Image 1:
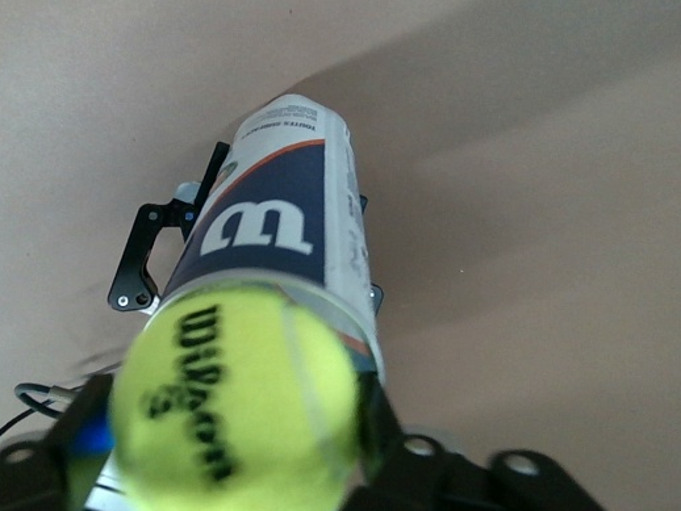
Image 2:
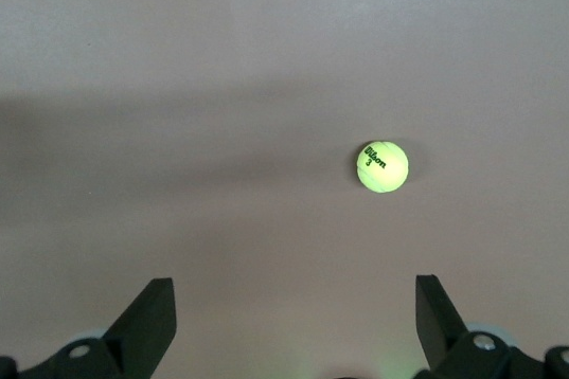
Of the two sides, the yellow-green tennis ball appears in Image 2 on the right.
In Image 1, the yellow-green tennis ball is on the left.
